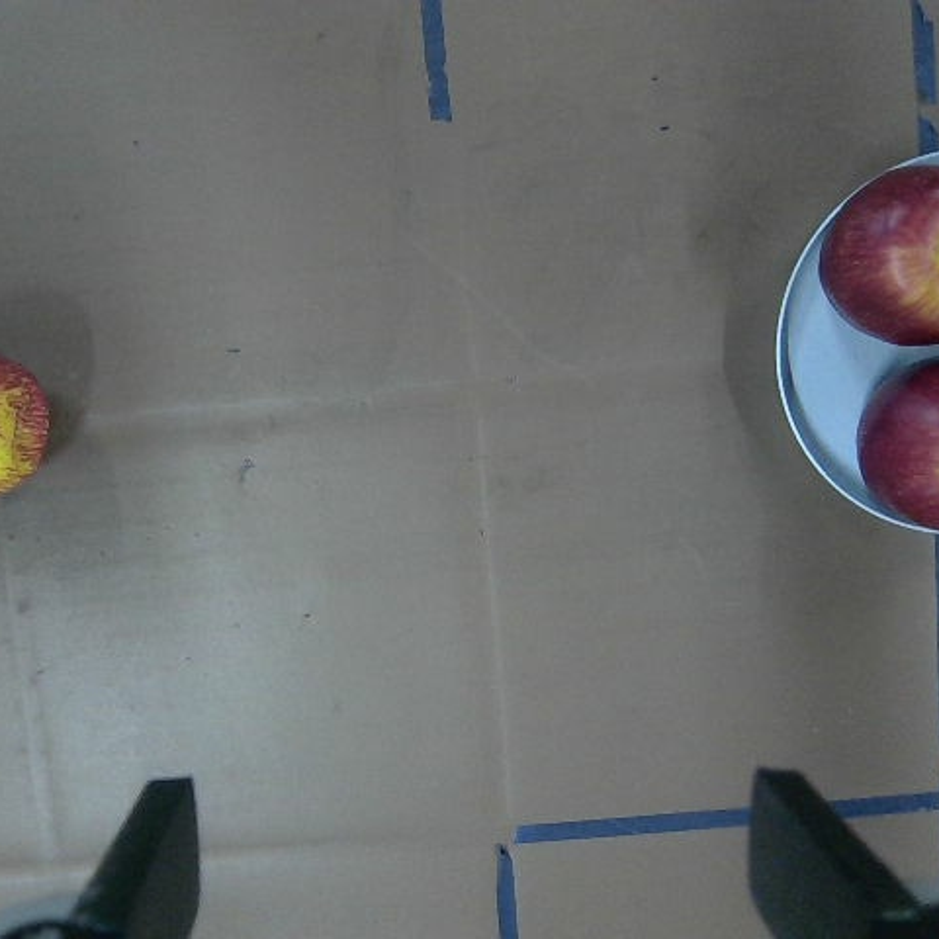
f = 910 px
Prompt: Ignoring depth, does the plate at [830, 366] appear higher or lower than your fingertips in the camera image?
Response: The plate at [830, 366] is higher in the camera image.

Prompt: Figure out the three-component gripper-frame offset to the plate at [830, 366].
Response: The fingertips need to go 7.8 inches right, 3.1 inches up and 11.8 inches forward.

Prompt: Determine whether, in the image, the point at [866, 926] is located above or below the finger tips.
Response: The point at [866, 926] appears below the finger tips in the image.

